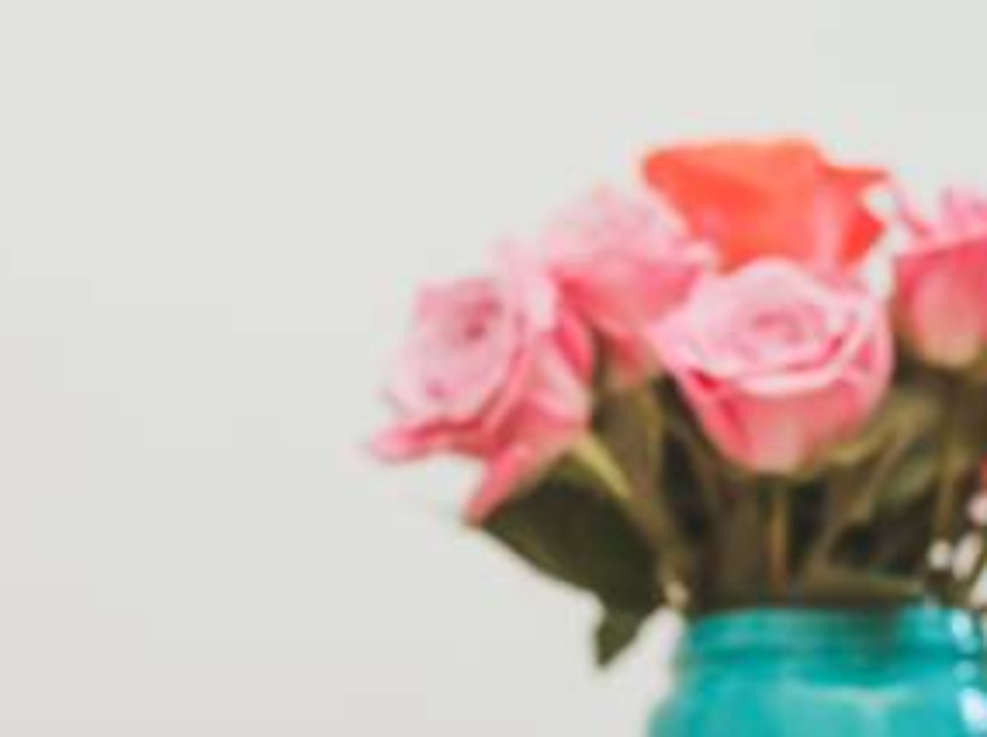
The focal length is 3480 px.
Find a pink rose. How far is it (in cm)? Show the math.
Pixel: (490, 378)
Endpoints: (465, 510), (535, 264)
Size in pixels = √((535 − 465)² + (510 − 264)²) = 256 px
True size ≈ 7.3 cm
Distance = focal length × true size ÷ size in pixels = 3480 × 7.3 ÷ 256 = 99.2 cm
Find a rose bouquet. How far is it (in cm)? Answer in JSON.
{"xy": [825, 406], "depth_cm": 96.9}
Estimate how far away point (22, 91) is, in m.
1.156
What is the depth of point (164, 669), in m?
1.188
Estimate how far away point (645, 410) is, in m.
1.009
